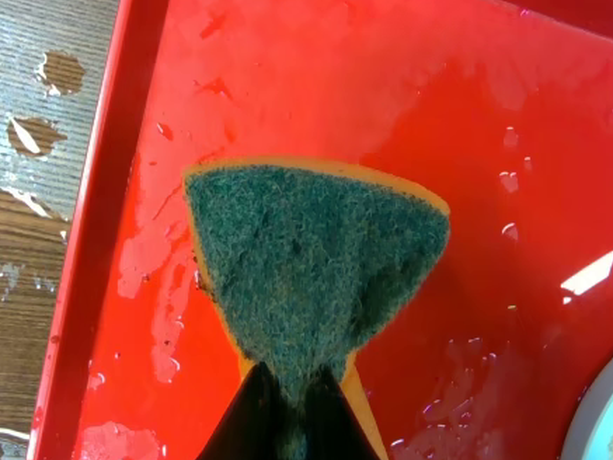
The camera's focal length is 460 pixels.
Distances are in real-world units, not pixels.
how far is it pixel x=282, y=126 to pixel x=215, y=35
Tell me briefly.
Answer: The distance is about 0.044 m.
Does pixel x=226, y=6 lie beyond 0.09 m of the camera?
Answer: yes
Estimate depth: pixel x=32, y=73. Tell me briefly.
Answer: About 0.167 m from the camera.
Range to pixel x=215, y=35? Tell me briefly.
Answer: About 0.176 m.
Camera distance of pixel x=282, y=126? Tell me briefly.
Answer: I'd say 0.184 m.
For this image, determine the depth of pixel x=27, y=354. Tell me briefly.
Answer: Roughly 0.174 m from the viewpoint.
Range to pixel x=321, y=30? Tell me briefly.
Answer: About 0.183 m from the camera.
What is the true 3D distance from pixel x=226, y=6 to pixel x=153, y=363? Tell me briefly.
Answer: roughly 0.144 m
